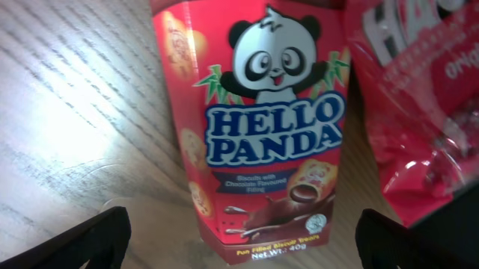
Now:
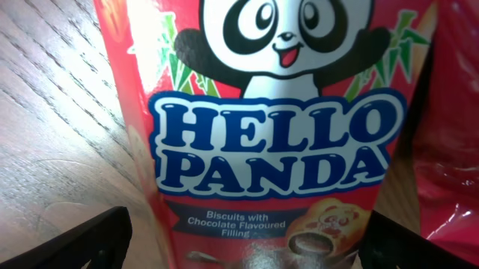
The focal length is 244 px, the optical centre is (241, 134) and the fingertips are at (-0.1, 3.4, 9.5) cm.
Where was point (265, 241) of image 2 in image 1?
[274, 194]
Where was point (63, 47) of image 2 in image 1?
[124, 83]
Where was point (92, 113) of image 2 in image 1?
[141, 126]
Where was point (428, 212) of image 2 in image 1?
[383, 172]
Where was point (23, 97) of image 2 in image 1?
[95, 120]
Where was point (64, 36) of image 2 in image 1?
[126, 77]
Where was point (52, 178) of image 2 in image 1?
[110, 180]
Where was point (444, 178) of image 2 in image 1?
[388, 146]
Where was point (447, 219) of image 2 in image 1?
[394, 173]
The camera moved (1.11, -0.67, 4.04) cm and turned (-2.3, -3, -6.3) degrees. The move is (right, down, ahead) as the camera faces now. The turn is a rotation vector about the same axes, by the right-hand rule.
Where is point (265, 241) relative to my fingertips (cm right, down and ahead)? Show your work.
Same point in image 1: (274, 194)
Lens distortion: small
With the camera's turn undone = (274, 194) rotated by (2.3, 3, 6.3) degrees = (280, 188)
Parallax in y = 188 − 241 = -53 px
Pixels from centre = 188 − 134 = 54 px
Depth = (focal length × move down − pixels from centre × move ahead) ÷ parallax = (244 × (-0.67) − 54 × 4.04) ÷ (-53) = (-163.48 − 218.16) ÷ (-53) = -381.64 ÷ (-53) = 7.2 cm
Right of the camera = (x − centre x) × depth ÷ focal length = (265 − 241) × 7.2 ÷ 244 = 0.7 cm
Down from the camera = (y − centre y) × depth ÷ focal length = (241 − 134) × 7.2 ÷ 244 = 3.2 cm
Offset = (right, down, depth) − fingertips = (0.7, 3.2, 7.2) − (-0.1, 3.4, 9.5) = (0.8, -0.2, -2.3) cm
Would closing now pinch that exact spot? maybe
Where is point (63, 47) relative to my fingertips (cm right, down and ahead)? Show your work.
Same point in image 1: (124, 83)
Lens distortion: small
With the camera's turn undone = (124, 83) rotated by (2.3, 3, 6.3) degrees = (145, 62)
Parallax in x = 145 − 63 = 82 px
Pixels from centre = 145 − 241 = -96 px
Depth = (focal length × move right − pixels from centre × move ahead) ÷ parallax = (244 × 1.11 − (-96) × 4.04) ÷ 82 = (270.84 − (-387.84)) ÷ 82 = 658.68 ÷ 82 = 8.0 cm
Right of the camera = (x − centre x) × depth ÷ focal length = (63 − 241) × 8.0 ÷ 244 = -5.8 cm
Down from the camera = (y − centre y) × depth ÷ focal length = (47 − 134) × 8.0 ÷ 244 = -2.9 cm
Offset = (right, down, depth) − fingertips = (-5.8, -2.9, 8.0) − (-0.1, 3.4, 9.5) = (-5.7, -6.3, -1.5) cm
Would closing now pinch that exact spot? no
